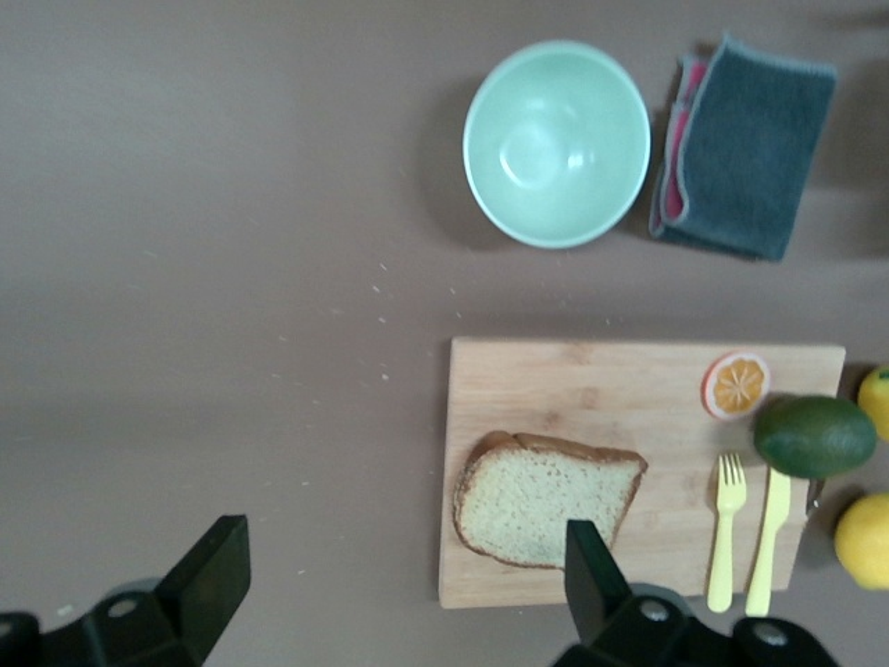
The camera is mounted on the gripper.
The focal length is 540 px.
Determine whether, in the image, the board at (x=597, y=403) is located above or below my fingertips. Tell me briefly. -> In the image, the board at (x=597, y=403) is above the fingertips.
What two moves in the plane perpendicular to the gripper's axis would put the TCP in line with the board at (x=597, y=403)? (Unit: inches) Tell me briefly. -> It's 5.2 in to the right and 1.0 in down.
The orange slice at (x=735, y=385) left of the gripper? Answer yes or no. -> no
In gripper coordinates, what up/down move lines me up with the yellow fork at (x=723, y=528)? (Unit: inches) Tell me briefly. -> It's 5.6 in down.
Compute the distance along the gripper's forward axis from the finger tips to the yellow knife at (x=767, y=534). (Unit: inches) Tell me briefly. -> Around 11.4 in forward.
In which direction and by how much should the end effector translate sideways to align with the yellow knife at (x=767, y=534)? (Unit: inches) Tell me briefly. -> It comes to 11.7 in to the right.
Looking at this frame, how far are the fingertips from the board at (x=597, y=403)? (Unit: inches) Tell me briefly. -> 11.5 in, roughly.
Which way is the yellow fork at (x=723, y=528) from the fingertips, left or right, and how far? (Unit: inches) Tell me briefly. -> 10.0 in to the right, approximately.
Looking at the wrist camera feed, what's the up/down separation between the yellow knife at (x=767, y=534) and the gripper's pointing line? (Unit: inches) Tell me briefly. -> It's 6.0 in down.
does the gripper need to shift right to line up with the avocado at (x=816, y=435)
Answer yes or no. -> yes
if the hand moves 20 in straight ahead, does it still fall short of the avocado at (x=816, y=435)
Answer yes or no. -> no
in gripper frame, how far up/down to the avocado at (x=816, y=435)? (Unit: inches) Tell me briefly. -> It's 1.6 in down in the gripper's frame.
